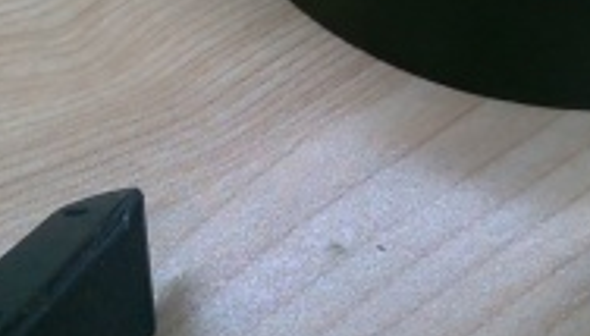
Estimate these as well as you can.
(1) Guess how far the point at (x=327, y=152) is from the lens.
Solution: Estimated at 125 mm.
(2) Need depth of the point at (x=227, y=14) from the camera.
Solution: Roughly 142 mm.
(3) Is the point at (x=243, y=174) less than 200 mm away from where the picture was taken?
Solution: Yep
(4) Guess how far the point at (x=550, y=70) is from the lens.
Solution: It's roughly 118 mm from the lens.
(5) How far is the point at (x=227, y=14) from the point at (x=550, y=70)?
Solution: It comes to 65 mm.
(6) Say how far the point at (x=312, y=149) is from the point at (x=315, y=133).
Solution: About 3 mm, straight-line.
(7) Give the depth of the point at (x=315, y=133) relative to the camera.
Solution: It's 127 mm away.
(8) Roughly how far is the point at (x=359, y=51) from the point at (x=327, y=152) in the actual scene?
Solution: Estimated: 24 mm.
